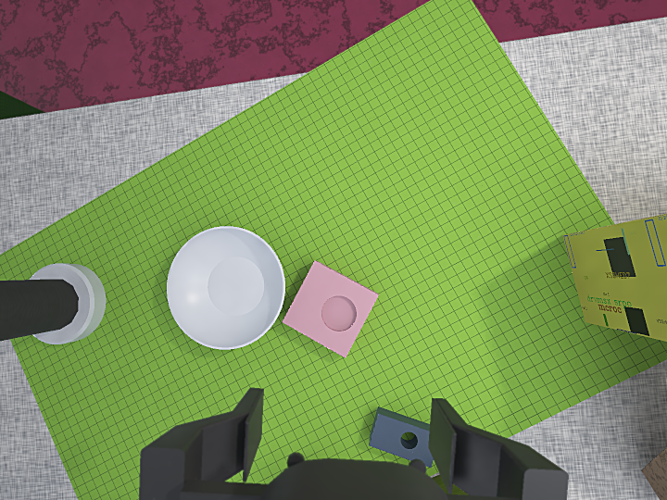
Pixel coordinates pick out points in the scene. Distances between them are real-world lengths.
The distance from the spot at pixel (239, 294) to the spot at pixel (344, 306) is 12 centimetres.
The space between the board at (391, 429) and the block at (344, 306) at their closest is 6 centimetres.
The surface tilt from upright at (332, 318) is 90 deg.
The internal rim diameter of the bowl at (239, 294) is 12 centimetres.
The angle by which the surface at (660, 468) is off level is 90 deg.
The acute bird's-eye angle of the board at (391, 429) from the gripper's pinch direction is 13 deg.
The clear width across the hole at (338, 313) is 4 centimetres.
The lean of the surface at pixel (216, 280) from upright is 90 deg.
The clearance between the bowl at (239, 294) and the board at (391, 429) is 14 centimetres.
